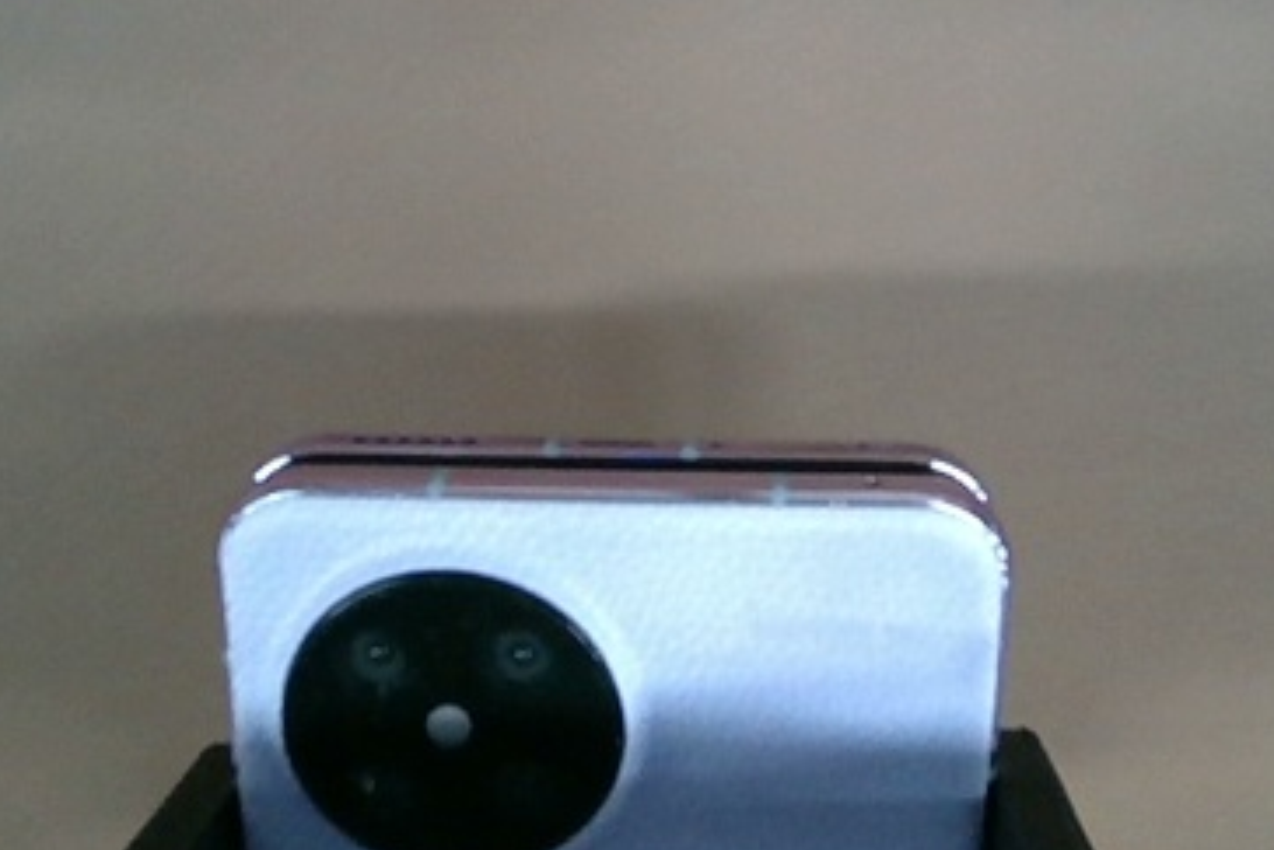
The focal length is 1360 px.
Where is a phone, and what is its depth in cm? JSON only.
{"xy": [621, 722], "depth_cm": 12.6}
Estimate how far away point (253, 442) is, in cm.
20.3
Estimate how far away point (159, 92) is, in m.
0.18
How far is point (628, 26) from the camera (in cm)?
18.6
